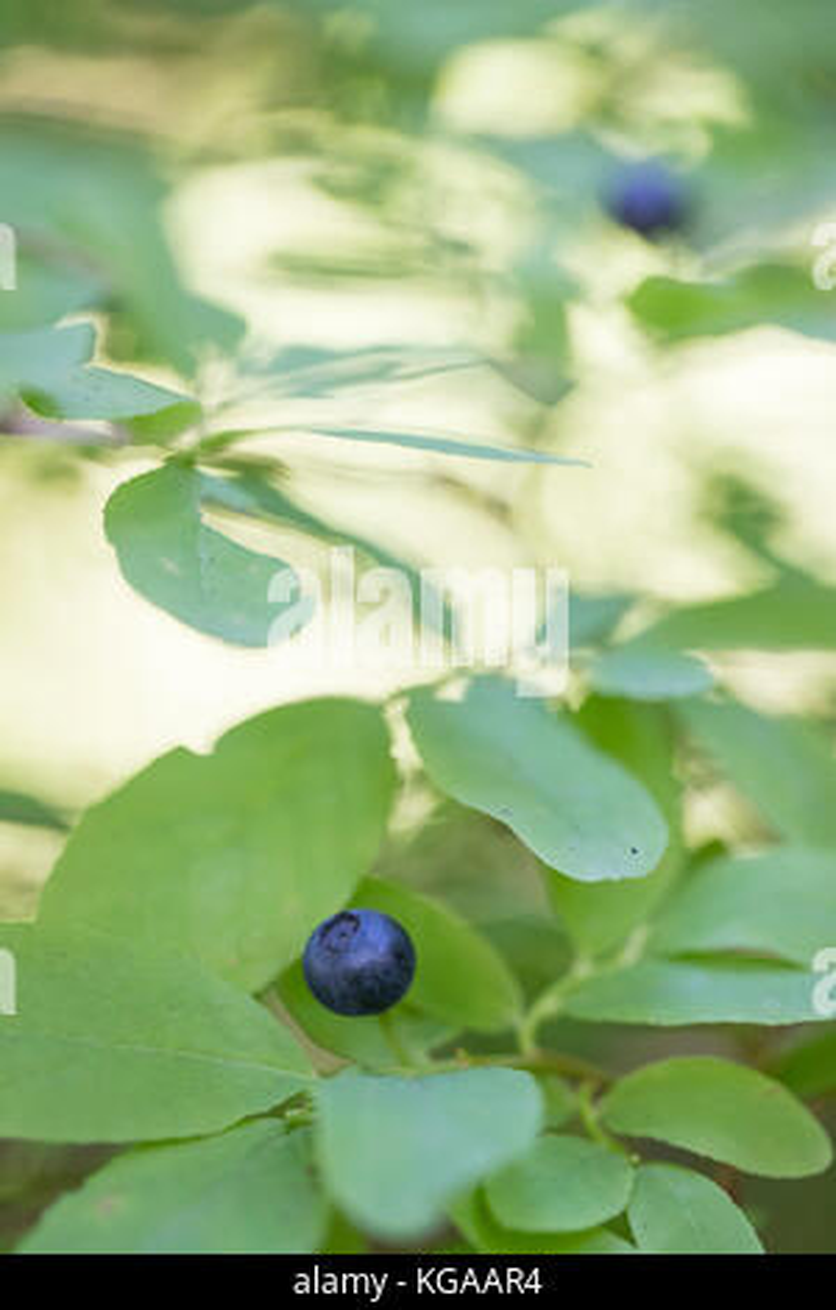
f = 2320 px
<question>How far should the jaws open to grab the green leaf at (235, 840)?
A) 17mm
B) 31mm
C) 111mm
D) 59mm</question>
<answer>A</answer>
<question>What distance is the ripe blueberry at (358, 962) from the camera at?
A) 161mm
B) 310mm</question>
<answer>A</answer>
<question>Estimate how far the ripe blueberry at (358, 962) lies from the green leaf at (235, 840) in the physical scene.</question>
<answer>15mm</answer>
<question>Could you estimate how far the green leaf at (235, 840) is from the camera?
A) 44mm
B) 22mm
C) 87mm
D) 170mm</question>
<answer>D</answer>
